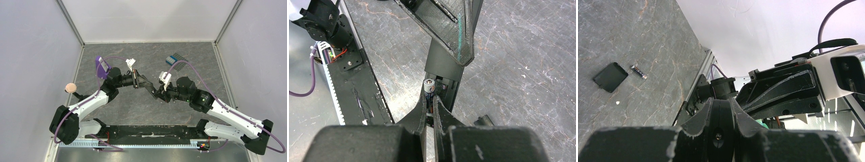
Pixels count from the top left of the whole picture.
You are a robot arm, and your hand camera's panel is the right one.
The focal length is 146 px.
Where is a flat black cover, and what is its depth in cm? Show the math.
Pixel: (610, 76)
Edge pixels: (600, 87), (621, 66)
Size in the image = √((621 - 600)² + (87 - 66)²) = 30 px
Real size ≈ 5.8 cm
Distance = focal length × real size / size in the image = 146 × 5.8 / 30 = 28.2 cm
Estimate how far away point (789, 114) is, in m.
0.187
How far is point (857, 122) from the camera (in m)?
3.211
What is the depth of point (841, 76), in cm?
16.5
